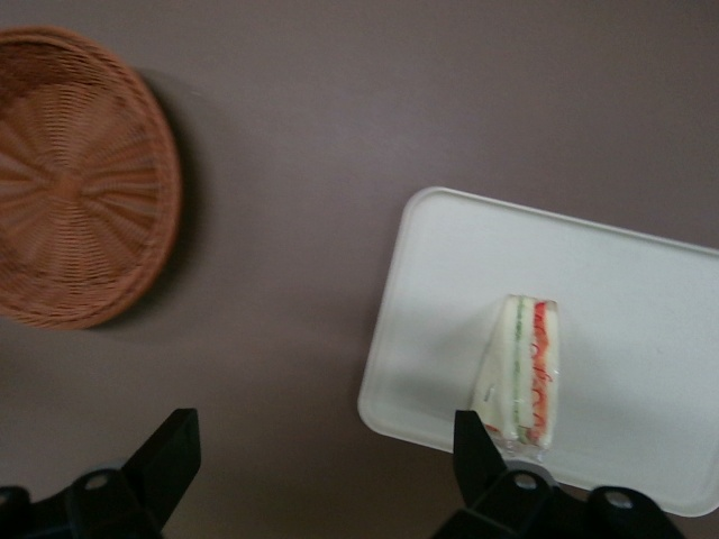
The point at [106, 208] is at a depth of 46.0 centimeters.
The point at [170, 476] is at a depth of 12.5 centimeters.
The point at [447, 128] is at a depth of 41.8 centimeters.
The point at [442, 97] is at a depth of 41.5 centimeters.
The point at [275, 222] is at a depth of 45.2 centimeters.
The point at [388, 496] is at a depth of 47.5 centimeters.
